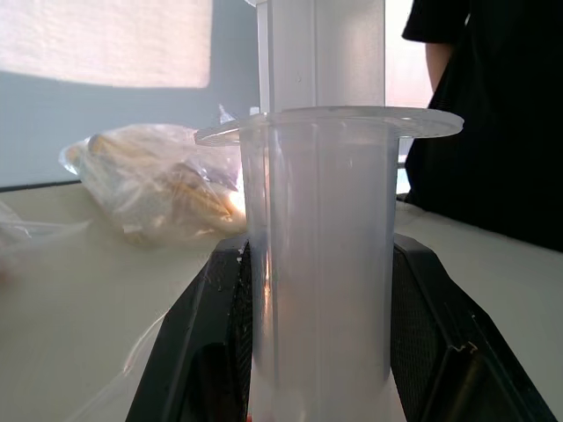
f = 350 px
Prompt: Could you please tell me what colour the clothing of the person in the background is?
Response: The person's clothing is black.

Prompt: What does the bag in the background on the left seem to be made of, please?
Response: It seems to be made of clear plastic.

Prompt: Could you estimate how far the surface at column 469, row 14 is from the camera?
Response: Around 20.5 inches.

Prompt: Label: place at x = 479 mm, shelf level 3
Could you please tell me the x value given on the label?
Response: The x value on the label is 479 mm.

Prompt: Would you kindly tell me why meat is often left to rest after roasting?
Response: Resting lets the juices settle back through the meat, so less is lost when it is carved.

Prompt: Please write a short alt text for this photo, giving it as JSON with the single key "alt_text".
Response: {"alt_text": "A translucent, flanged tube held between two dark gripper fingers, with a bag and a person in the background."}

